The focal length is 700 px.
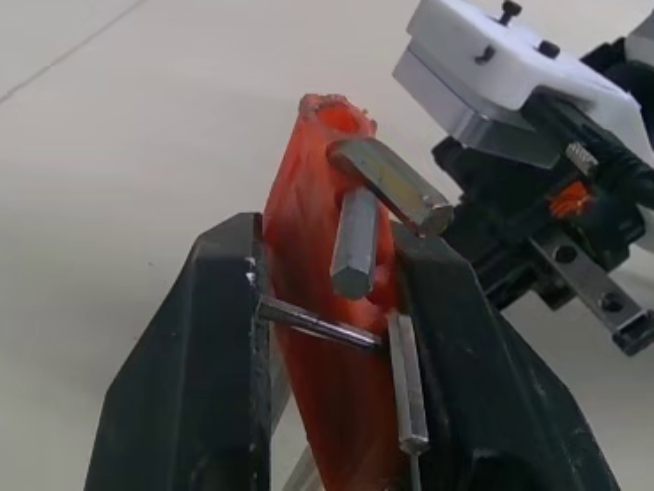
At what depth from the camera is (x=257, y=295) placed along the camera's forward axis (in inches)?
2.89

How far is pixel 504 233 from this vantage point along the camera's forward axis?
0.624 ft

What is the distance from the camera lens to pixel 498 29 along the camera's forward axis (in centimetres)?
18.2

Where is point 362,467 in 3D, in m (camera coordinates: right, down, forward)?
(0.003, 0.023, 0.076)

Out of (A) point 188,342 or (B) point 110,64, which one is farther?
(B) point 110,64

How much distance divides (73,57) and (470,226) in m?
0.258

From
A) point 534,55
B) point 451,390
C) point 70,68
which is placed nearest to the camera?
point 451,390

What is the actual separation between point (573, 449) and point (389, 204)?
1.32 inches

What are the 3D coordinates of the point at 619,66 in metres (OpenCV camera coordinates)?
(0.090, -0.056, 0.223)

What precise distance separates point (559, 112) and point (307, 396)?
0.374 feet

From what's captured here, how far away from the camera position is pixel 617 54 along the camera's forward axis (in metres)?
0.229

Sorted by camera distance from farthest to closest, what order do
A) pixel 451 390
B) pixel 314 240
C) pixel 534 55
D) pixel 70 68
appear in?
pixel 70 68
pixel 534 55
pixel 314 240
pixel 451 390

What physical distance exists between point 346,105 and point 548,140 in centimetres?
8.8

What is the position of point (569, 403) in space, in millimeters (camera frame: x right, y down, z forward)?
(23, 15, 70)

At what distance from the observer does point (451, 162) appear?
200mm

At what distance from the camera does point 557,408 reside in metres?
0.069

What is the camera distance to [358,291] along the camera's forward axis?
0.076m

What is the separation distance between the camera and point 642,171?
0.572 feet

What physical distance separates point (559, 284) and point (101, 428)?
159 mm

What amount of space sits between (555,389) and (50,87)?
12.92 inches

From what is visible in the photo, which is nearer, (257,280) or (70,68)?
(257,280)

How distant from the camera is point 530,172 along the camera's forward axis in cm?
18.8

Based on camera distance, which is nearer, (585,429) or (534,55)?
(585,429)
